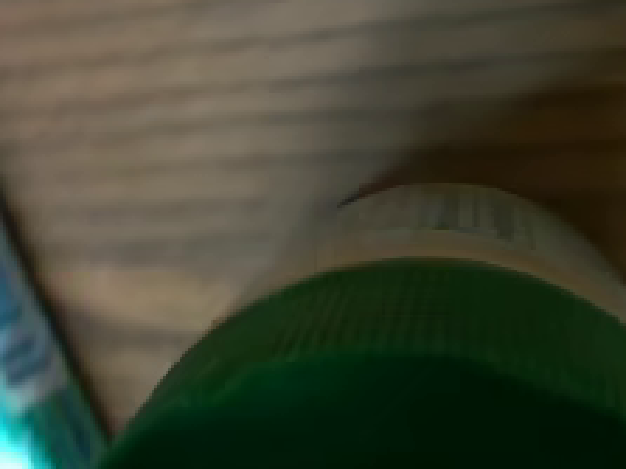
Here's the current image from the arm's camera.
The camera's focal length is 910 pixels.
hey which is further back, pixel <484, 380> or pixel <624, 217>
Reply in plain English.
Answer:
Given pixel <484, 380> and pixel <624, 217>, the farther one from the lens is pixel <624, 217>.
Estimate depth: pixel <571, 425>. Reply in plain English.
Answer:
From where the picture was taken, pixel <571, 425> is about 6.4 centimeters away.
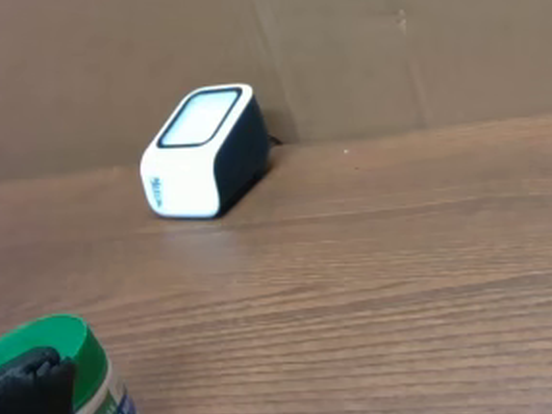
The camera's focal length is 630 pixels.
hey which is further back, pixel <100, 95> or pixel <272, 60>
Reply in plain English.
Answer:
Given pixel <100, 95> and pixel <272, 60>, the farther one from the lens is pixel <100, 95>.
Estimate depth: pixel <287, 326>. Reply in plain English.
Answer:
From where the picture was taken, pixel <287, 326> is about 42.8 centimeters away.
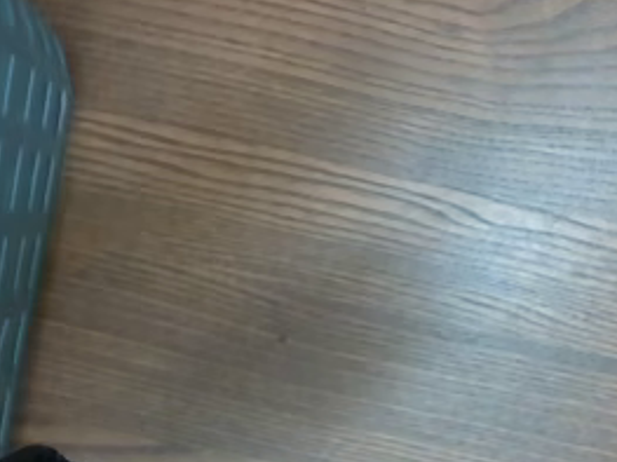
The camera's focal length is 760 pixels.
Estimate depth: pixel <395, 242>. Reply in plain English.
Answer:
From where the picture was taken, pixel <395, 242> is about 40.2 centimeters away.
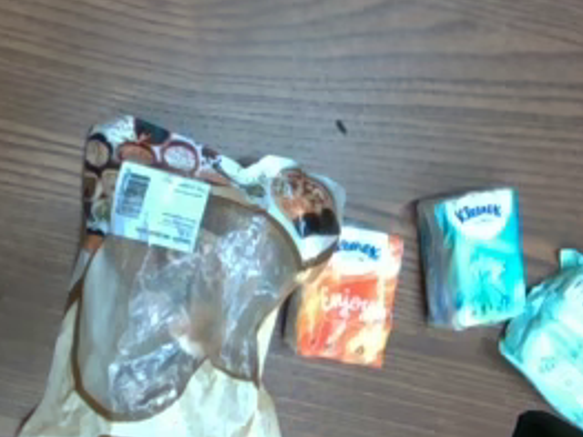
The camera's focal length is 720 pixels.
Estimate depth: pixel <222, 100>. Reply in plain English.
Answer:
From where the picture was taken, pixel <222, 100> is about 40.9 centimeters away.
